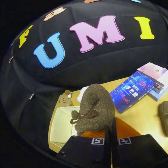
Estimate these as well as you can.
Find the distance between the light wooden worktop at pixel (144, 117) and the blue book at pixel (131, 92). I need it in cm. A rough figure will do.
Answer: 17
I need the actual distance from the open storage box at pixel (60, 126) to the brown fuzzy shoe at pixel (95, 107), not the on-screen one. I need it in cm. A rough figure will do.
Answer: 42
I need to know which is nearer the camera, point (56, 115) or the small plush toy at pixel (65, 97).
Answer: point (56, 115)
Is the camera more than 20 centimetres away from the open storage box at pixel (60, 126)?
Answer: Yep
